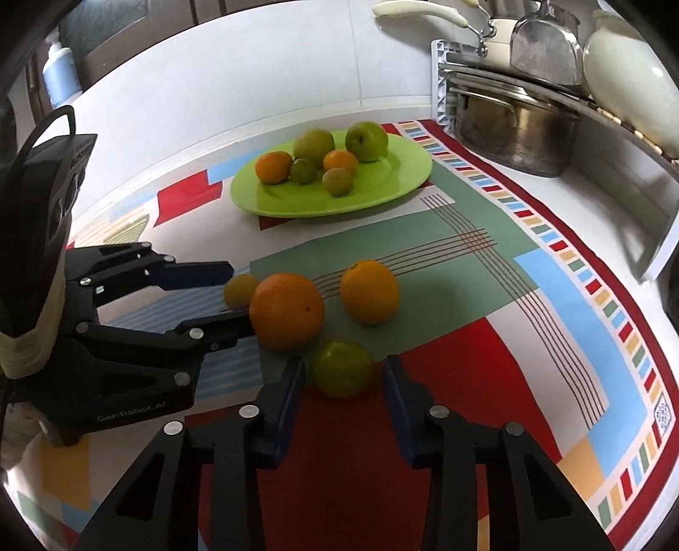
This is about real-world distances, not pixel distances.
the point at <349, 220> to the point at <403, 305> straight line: 10 cm
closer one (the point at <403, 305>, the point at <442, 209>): The point at <403, 305>
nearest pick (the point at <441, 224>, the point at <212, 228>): The point at <441, 224>
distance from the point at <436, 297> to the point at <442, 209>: 10 cm
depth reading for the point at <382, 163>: 27 cm
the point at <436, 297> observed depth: 15 cm
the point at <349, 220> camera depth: 21 cm
